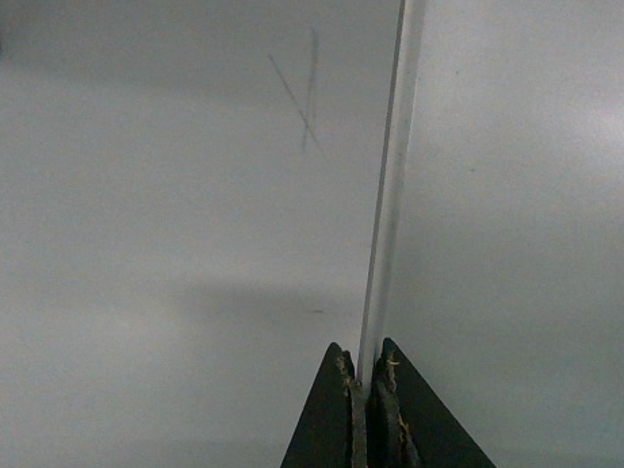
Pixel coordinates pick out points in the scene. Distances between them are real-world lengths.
The direct distance between pixel 451,187 and pixel 569,202 works out to 25 mm.
The camera is separated from pixel 569,202 by 116 mm.
Between pixel 343,456 and pixel 600,307, the one that comes first in depth is pixel 343,456.
distance from pixel 464,326 to pixel 593,368 is roughly 30 mm
Pixel 613,303 is at a depth of 118 mm.
